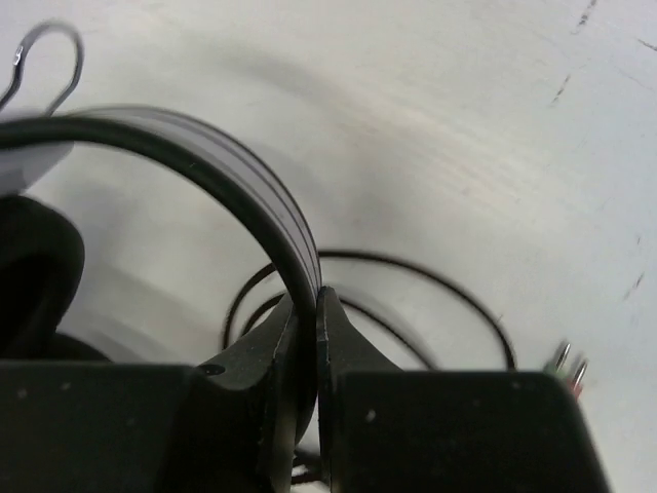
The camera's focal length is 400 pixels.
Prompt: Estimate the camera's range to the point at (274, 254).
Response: It's about 11.0 cm away.

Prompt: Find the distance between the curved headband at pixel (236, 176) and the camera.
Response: Roughly 10.8 cm.

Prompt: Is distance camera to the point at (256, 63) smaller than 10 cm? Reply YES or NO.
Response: NO

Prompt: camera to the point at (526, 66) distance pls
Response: Roughly 18.7 cm.

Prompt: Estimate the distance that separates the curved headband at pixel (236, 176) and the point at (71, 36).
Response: roughly 17.7 cm

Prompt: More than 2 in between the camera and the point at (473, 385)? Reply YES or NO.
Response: NO

